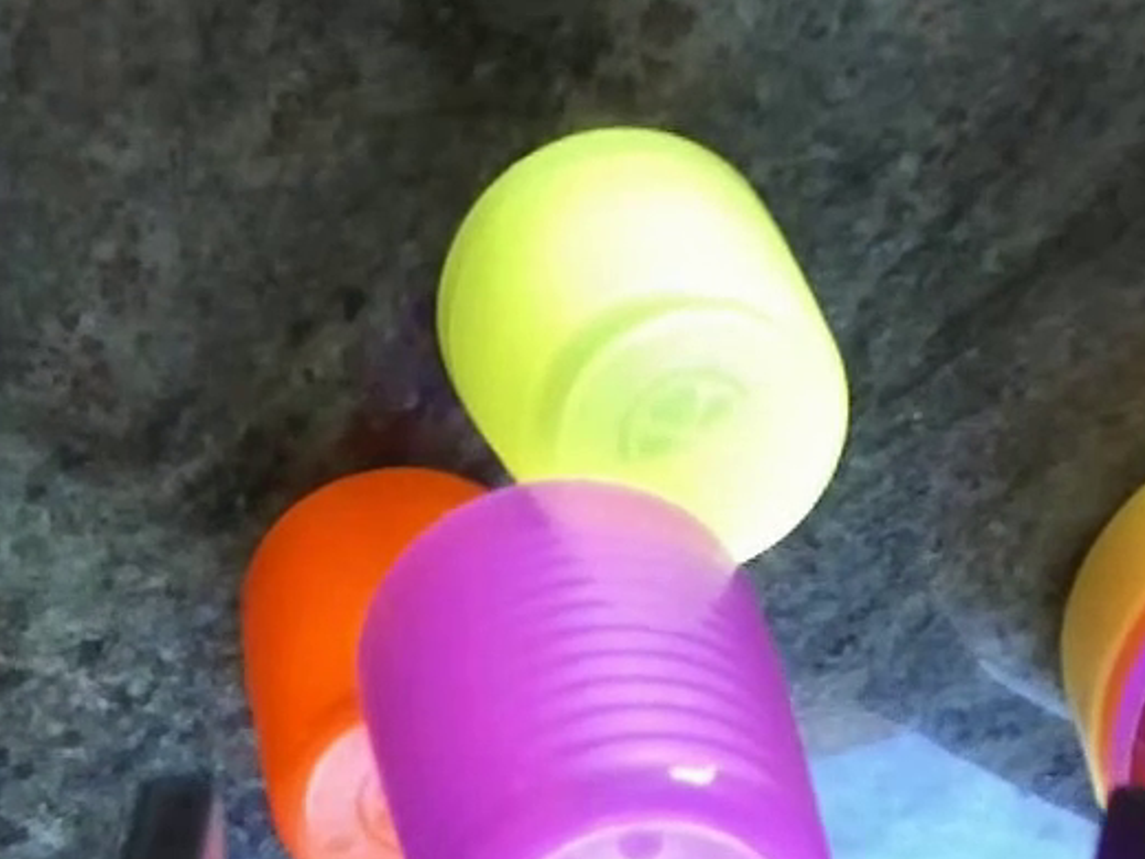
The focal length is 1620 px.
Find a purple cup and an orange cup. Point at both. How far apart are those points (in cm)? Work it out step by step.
Purple cup: pixel (586, 692), depth ≈ 23.1 cm
Orange cup: pixel (322, 626), depth ≈ 32.8 cm
Difference across the image ≈ 4.1 cm
Depth difference = 32.8 − 23.1 = 9.7 cm
Distance = √(difference across the image² + depth difference²) = √(4.1² + 9.7²) = 10.5 cm
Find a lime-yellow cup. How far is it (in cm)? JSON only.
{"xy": [630, 294], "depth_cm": 27.7}
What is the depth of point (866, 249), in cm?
34.9
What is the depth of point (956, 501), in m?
0.377
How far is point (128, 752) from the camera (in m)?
0.404
